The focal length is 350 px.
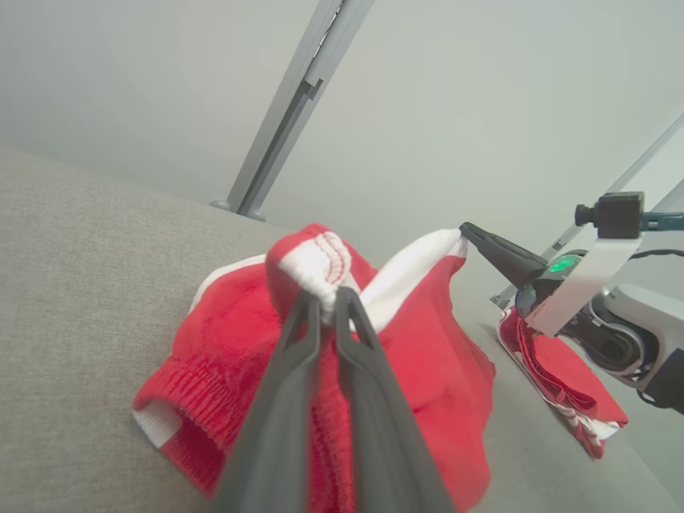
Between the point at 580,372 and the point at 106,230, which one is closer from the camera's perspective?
the point at 106,230

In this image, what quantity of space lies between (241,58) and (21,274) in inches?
17.94

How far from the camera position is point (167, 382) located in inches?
5.49

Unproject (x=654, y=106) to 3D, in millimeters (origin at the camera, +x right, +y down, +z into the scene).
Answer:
(830, -400, 928)

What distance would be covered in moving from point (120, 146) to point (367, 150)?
0.42 metres

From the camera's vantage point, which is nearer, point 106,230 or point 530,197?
point 106,230

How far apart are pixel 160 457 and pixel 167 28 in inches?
20.41

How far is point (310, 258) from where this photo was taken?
0.10 m

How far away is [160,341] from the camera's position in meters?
0.17

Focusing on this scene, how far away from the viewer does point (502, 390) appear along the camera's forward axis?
34.2 cm

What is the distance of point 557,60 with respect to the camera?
72.9cm

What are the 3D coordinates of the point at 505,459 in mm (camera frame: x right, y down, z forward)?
(124, 154, 257)

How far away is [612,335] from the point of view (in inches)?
10.21

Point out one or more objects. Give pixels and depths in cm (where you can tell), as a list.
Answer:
- grey metal post (291, 121): 60.0 cm
- garment (433, 356)

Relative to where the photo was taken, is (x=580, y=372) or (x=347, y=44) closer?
(x=580, y=372)

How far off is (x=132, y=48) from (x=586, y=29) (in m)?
0.82

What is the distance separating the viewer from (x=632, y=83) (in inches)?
33.43

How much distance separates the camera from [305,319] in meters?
0.09
